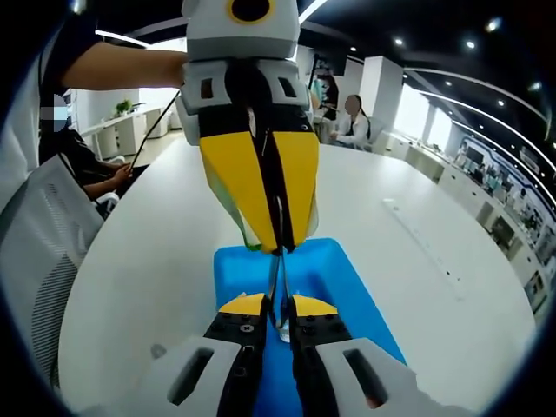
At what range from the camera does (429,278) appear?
0.210 metres

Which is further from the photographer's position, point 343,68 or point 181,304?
point 343,68

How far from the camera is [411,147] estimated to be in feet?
7.014

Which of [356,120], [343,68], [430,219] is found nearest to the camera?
[430,219]

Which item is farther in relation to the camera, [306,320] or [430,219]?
[430,219]

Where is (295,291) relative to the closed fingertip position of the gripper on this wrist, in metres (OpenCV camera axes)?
(0.013, 0.023, 0.059)

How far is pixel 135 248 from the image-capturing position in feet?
0.624

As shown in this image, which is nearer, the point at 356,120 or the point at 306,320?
the point at 306,320

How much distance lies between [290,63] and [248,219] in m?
0.117

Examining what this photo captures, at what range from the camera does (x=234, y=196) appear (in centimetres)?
6.7

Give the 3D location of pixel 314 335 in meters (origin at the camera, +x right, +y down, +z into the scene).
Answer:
(0.015, 0.053, 0.066)

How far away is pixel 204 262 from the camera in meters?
0.200

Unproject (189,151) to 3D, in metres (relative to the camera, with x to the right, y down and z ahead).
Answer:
(-0.282, -0.190, 0.502)

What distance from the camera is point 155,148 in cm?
255.5

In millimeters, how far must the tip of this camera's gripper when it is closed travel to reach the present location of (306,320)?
51

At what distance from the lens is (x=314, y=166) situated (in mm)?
76

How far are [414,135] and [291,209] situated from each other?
5.408 meters

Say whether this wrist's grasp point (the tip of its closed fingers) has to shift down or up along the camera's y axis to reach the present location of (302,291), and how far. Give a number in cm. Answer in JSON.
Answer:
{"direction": "down", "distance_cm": 2.4}

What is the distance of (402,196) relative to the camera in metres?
0.444

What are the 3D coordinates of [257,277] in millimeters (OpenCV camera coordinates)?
(-23, 67, 181)

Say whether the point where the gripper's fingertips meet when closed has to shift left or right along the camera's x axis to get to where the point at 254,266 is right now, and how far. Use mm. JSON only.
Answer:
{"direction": "left", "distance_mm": 29}

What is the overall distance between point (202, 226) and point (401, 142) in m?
3.198

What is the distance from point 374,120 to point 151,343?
2.503 metres

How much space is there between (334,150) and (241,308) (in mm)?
729

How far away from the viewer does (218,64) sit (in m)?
0.085

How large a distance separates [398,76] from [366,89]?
0.919 metres

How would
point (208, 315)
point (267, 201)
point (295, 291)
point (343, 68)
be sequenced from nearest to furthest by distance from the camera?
1. point (267, 201)
2. point (208, 315)
3. point (295, 291)
4. point (343, 68)
